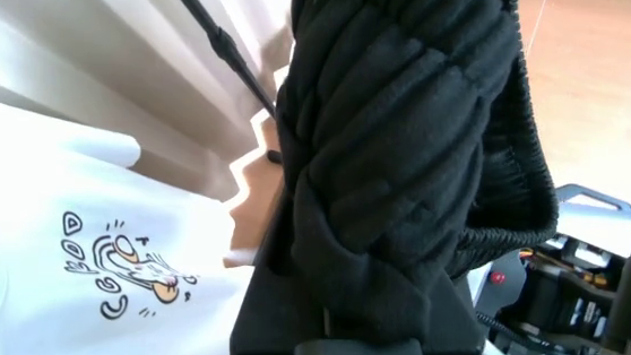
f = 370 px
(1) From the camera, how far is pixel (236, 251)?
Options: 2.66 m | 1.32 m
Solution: 1.32 m
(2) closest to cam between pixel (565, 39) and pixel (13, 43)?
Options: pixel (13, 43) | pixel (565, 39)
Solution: pixel (13, 43)
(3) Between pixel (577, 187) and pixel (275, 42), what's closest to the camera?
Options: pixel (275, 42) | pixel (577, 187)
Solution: pixel (577, 187)
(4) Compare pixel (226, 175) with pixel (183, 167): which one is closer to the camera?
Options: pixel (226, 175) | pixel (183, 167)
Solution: pixel (183, 167)
